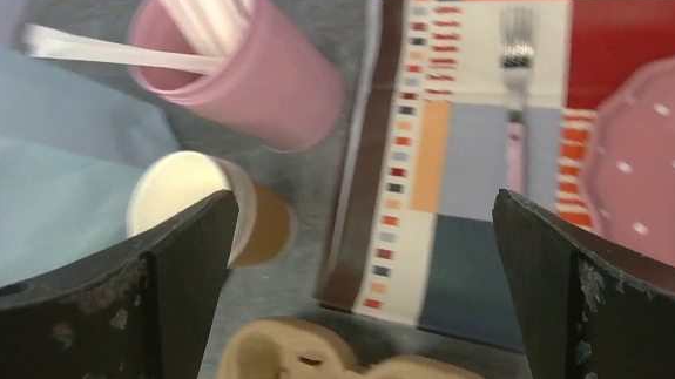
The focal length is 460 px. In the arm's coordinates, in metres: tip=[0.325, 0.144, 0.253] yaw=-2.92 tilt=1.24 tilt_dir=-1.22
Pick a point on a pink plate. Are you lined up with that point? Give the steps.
Pink plate: pixel (666, 163)
Going straight down, the gripper lands at: (471, 263)
Error right in the picture ≈ 0.144 m
Error up in the picture ≈ 0.063 m
Picture right, in the arm's axes = (cos(yaw), sin(yaw)) = (cos(-2.92), sin(-2.92)) = (-0.976, -0.220)
Picture up, in the arm's axes = (-sin(yaw), cos(yaw)) = (0.220, -0.976)
Move = error right × picture right + error up × picture up = 0.144 × (-0.976, -0.220) + 0.063 × (0.220, -0.976) = (-0.127, -0.093) m
New position = tip + move = (0.325, 0.144) + (-0.127, -0.093) = (0.198, 0.051) m
Distance to move = √((-0.127)² + (-0.093)²) = 0.157 m
Lined up (within 0.02 m)? 0.157 ≥ 0.02, so no
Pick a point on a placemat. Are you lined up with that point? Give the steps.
Placemat: pixel (412, 259)
Going straight down, the gripper lands at: (471, 263)
Error right in the picture ≈ -0.047 m
Error up in the picture ≈ 0.005 m
Picture right, in the arm's axes = (cos(yaw), sin(yaw)) = (cos(-2.92), sin(-2.92)) = (-0.976, -0.220)
Picture up, in the arm's axes = (-sin(yaw), cos(yaw)) = (0.220, -0.976)
Move = error right × picture right + error up × picture up = -0.047 × (-0.976, -0.220) + 0.005 × (0.220, -0.976) = (0.047, 0.005) m
New position = tip + move = (0.325, 0.144) + (0.047, 0.005) = (0.372, 0.149) m
Distance to move = √(0.047² + 0.005²) = 0.047 m
Lined up (within 0.02 m)? 0.047 ≥ 0.02, so no
